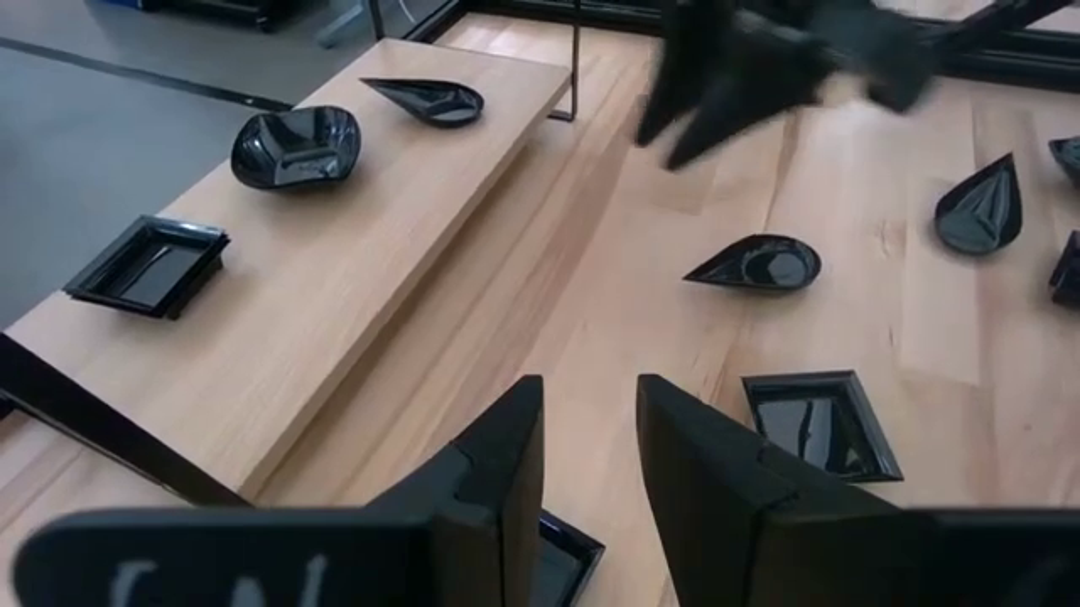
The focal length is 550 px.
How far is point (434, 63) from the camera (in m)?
0.478
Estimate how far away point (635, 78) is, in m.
0.532
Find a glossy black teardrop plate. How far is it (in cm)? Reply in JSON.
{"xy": [981, 211], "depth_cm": 37.2}
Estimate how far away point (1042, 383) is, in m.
0.304
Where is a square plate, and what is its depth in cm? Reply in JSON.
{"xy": [159, 262], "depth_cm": 31.6}
